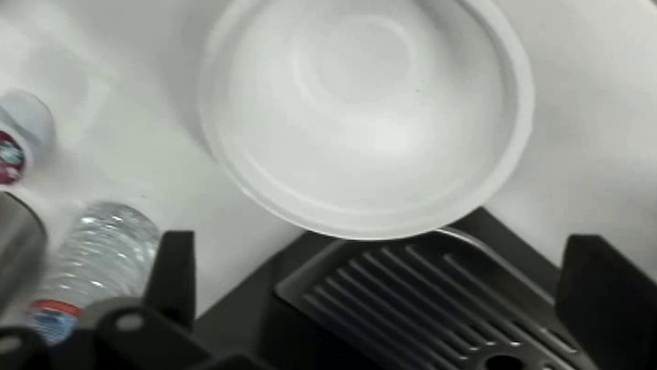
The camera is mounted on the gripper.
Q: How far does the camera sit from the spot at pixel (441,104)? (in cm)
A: About 37.3cm from the camera.
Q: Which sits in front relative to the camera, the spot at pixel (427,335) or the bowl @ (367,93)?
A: The bowl @ (367,93).
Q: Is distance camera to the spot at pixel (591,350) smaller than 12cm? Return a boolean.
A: false
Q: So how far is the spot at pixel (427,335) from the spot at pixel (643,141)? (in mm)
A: My estimate is 163mm.
